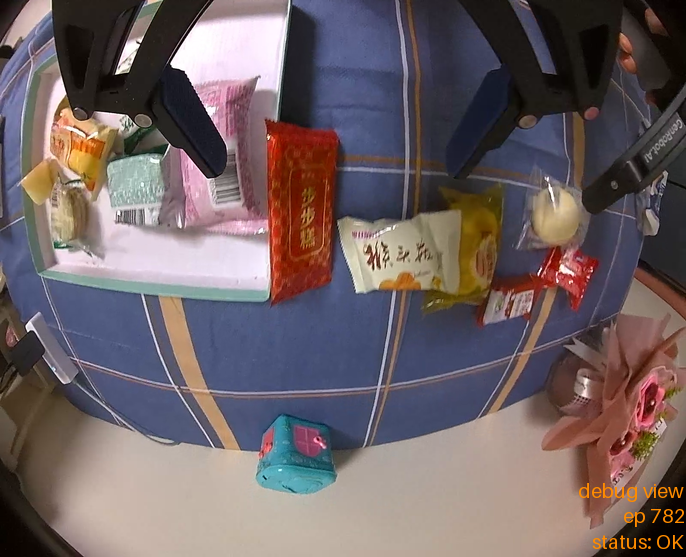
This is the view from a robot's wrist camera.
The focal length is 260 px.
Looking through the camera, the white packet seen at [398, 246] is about 18.5 cm away.
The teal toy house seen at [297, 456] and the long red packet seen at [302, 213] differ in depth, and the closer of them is the long red packet.
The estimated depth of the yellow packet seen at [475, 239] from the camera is 17.3 cm.
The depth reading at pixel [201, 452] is 29.2 cm.
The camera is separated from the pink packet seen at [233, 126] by 13.7 cm.
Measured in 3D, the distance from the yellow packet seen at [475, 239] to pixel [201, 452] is 47.5 cm.
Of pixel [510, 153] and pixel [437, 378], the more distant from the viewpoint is pixel [437, 378].
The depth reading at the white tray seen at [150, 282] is 18.0 cm.
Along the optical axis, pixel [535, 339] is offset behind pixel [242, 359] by 5.5 cm.
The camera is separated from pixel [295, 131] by 14.5 cm.
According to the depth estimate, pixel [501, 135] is 6.8 cm from the camera.
